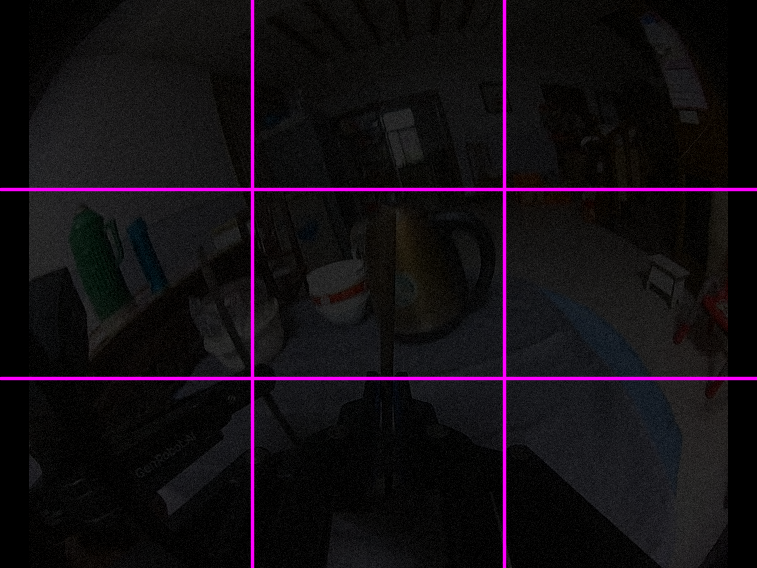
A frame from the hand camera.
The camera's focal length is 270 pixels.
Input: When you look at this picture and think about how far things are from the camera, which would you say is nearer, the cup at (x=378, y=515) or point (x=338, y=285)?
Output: the cup at (x=378, y=515)
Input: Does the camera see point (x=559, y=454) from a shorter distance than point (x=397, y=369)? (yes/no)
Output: yes
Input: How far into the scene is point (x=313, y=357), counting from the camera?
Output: about 18.4 inches
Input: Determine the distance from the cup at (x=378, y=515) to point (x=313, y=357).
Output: about 13.8 inches
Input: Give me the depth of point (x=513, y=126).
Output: about 126.9 inches
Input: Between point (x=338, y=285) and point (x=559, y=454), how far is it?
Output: about 16.2 inches
